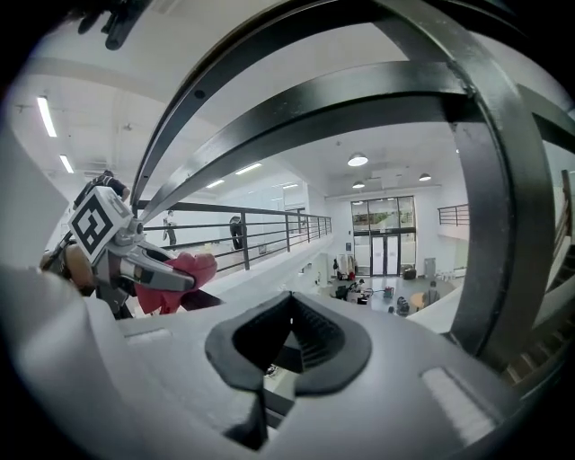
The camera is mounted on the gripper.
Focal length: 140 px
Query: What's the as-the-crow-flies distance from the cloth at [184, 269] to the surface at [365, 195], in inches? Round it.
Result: Just about 289 in.
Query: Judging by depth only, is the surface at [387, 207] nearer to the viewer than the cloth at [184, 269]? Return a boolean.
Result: False
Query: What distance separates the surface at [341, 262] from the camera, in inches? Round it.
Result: Depth: 265 in.
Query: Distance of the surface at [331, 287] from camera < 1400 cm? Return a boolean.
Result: True
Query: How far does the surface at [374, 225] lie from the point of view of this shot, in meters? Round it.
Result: Its depth is about 6.45 m.
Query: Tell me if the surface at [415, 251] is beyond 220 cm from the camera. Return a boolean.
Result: True
